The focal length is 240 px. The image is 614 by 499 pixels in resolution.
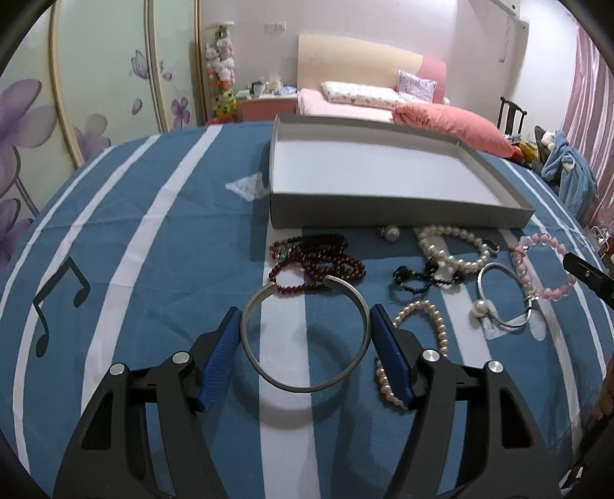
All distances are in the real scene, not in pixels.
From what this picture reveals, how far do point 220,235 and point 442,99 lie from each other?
2.618m

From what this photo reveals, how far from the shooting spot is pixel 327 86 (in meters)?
1.583

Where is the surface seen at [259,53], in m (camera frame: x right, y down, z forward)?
(-0.405, -1.705, 1.504)

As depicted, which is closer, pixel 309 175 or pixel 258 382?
pixel 258 382

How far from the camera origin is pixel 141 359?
0.109m

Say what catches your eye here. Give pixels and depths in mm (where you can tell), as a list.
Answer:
- lone pearl stud (390, 233): 181 mm
- dark red bead strands (319, 261)
- white pearl bracelet (449, 246)
- open silver bangle (303, 338)
- small pink pearl bracelet (426, 338)
- shallow grey box (388, 180): 249 mm

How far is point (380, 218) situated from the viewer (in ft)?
0.606

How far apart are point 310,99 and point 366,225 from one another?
174.3 centimetres

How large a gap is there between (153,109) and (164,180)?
4.334ft

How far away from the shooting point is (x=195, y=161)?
0.879 ft

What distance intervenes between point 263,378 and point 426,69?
102.03 inches

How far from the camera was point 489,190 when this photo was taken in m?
0.270

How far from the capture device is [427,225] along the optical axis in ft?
0.640

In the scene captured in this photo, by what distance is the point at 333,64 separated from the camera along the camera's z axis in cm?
158.7

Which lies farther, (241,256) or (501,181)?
(501,181)

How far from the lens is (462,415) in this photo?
0.305 ft

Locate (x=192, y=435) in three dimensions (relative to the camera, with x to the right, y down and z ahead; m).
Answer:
(-0.029, 0.047, 0.041)

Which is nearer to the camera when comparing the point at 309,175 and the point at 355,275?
the point at 355,275
